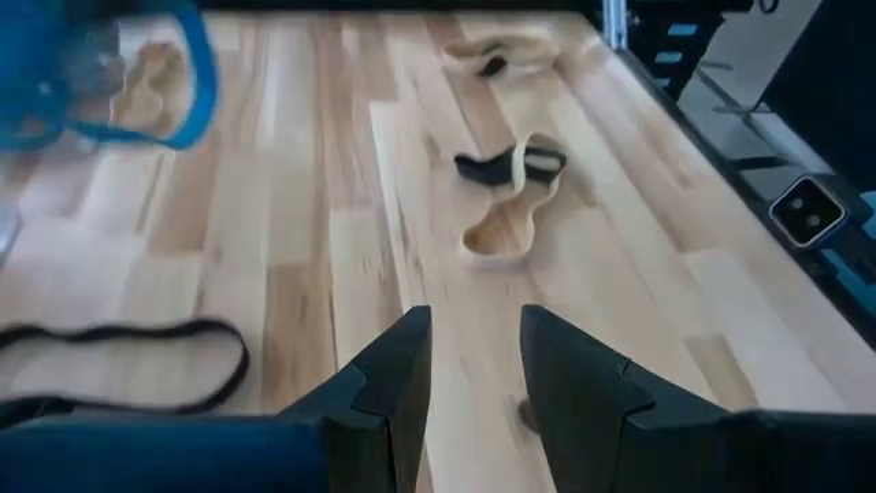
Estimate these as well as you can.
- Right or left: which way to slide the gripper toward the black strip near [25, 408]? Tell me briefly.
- With respect to the fingers, the black strip near [25, 408] is located on the left.
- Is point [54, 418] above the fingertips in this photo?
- No.
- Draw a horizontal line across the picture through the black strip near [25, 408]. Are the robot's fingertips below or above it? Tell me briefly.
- In the picture, the robot's fingertips are above the black strip near [25, 408].
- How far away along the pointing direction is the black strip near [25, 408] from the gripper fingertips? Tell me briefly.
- The approach depth from the fingertips to the black strip near [25, 408] is about 89 mm.
